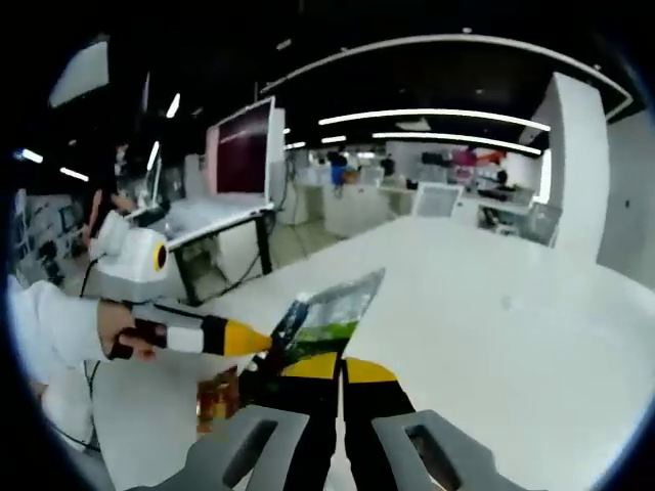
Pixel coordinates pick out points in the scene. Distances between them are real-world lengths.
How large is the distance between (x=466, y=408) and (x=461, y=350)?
0.09m

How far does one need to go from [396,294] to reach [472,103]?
451.2cm

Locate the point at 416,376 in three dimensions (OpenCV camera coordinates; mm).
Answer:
(83, 134, 203)

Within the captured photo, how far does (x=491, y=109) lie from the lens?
273.8 cm

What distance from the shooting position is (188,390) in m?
0.17

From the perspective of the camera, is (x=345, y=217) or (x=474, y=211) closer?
(x=474, y=211)

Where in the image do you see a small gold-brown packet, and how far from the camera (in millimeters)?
(217, 401), 160 millimeters

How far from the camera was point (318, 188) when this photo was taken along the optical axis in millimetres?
3177

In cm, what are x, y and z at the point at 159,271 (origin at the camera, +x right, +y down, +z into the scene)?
(-17.1, 1.5, 15.2)

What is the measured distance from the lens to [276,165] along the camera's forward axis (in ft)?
11.23

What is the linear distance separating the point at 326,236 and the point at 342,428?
9.210 ft

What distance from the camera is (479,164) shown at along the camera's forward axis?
3599 mm

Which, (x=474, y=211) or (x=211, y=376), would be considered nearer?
(x=211, y=376)

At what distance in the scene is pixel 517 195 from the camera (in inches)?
97.88

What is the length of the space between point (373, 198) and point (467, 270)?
218.3 centimetres

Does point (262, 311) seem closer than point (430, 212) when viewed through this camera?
Yes

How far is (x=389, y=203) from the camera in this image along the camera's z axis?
2.55 m

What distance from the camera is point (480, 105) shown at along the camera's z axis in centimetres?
275.5

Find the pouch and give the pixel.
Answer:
[321, 317]
